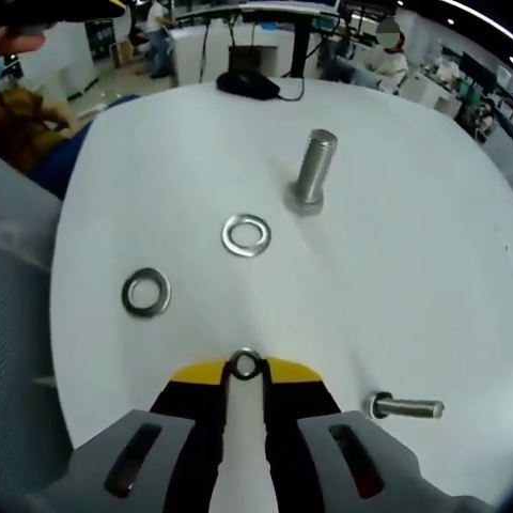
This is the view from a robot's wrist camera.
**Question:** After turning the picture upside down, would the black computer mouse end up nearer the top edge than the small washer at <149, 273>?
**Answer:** no

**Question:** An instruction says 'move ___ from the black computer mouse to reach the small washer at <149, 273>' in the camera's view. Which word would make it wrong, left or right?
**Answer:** right

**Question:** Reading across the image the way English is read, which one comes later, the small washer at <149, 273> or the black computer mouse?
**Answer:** the black computer mouse

